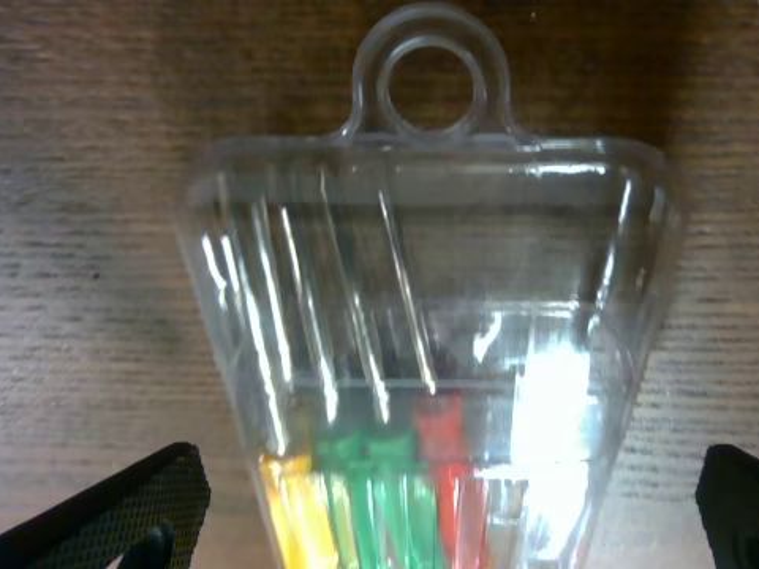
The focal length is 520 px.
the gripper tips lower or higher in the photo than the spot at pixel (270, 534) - higher
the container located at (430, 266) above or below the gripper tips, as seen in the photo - above
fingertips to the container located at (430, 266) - 0.04 m
